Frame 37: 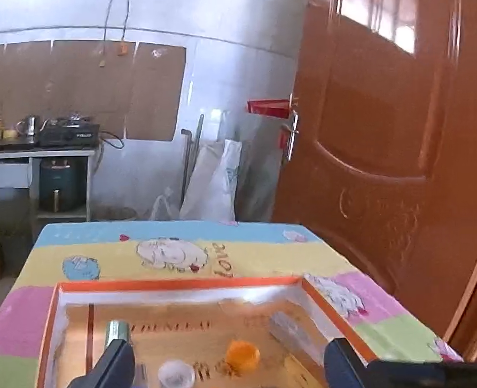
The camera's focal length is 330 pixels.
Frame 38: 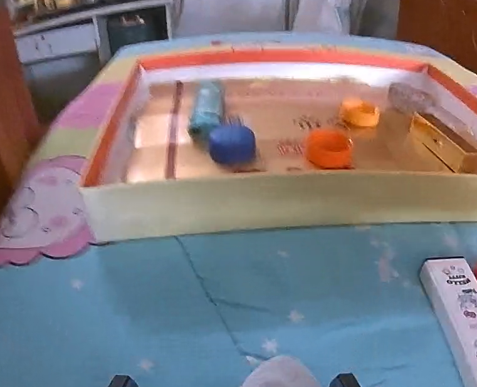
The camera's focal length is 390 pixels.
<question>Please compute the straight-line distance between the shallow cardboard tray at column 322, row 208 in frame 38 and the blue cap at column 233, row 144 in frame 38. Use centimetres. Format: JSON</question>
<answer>{"estimate_cm": 7.7}</answer>
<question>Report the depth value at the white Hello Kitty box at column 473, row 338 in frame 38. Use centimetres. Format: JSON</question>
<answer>{"estimate_cm": 12.4}</answer>
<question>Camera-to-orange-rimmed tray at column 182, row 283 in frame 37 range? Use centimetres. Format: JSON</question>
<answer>{"estimate_cm": 35.2}</answer>
